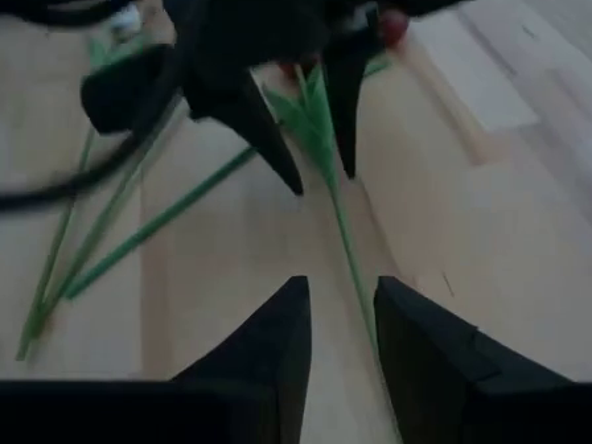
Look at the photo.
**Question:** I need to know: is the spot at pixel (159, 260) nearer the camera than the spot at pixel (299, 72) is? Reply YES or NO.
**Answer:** YES

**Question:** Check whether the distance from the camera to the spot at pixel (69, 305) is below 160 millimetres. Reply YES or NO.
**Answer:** NO

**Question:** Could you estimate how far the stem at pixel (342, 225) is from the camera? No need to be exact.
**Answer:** 248 millimetres

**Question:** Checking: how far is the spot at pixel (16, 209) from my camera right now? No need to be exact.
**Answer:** 274 millimetres

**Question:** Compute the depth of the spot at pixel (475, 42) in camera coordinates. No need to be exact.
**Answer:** 345 millimetres

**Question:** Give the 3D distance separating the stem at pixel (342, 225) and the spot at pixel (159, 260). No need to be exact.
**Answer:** 106 millimetres

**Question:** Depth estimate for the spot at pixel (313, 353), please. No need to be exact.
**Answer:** 206 millimetres

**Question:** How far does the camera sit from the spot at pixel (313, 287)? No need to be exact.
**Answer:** 227 millimetres

